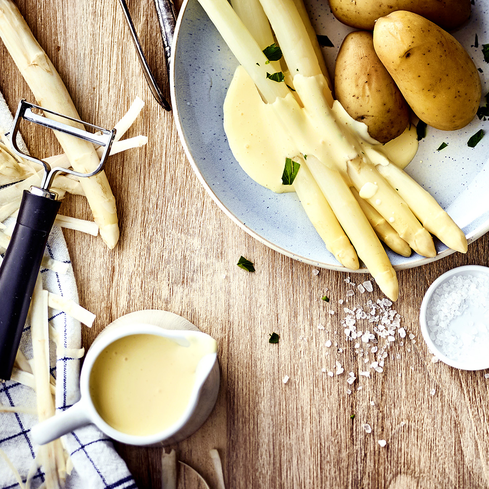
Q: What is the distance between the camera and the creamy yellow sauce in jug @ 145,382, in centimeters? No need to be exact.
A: 44 centimeters
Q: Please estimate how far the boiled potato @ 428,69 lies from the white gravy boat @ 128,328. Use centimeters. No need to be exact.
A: 26 centimeters
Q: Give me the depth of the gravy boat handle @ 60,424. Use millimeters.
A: 439 millimeters
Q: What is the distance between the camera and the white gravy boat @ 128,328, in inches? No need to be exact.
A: 17 inches
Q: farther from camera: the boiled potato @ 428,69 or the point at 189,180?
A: the point at 189,180
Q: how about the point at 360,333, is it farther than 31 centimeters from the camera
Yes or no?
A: yes
